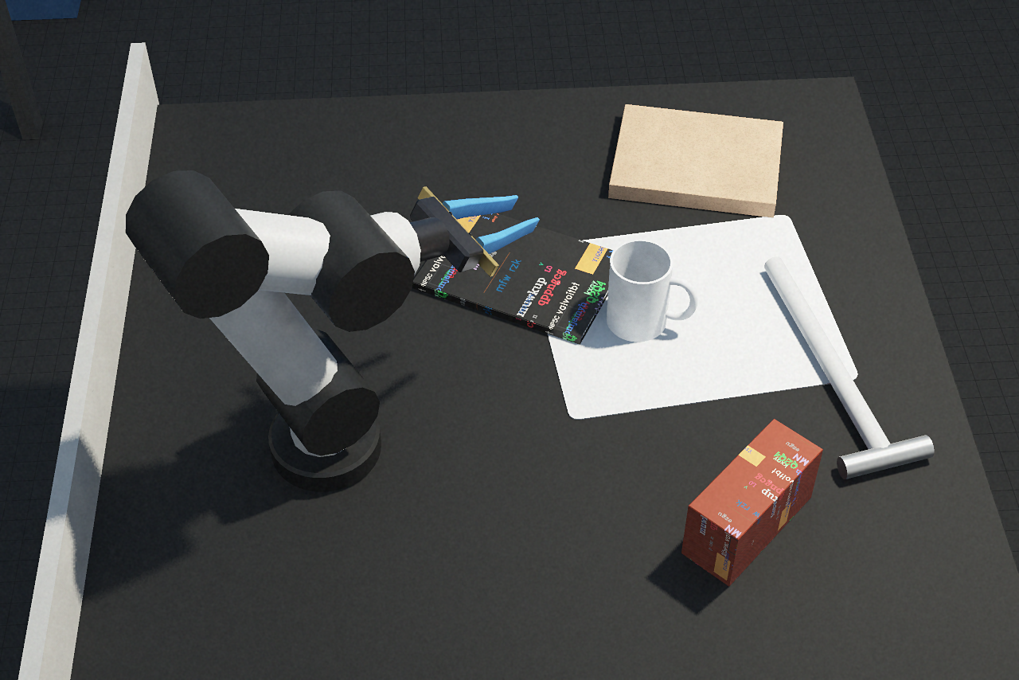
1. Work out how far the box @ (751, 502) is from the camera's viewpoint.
1.6 m
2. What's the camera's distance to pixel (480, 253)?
1.6 m
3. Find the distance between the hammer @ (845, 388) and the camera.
1.8 m
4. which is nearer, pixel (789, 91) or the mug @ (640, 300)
The mug @ (640, 300)
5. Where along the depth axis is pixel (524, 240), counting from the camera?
2.0 m
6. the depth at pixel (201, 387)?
1.8 m
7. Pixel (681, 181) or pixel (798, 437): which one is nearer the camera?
Pixel (798, 437)
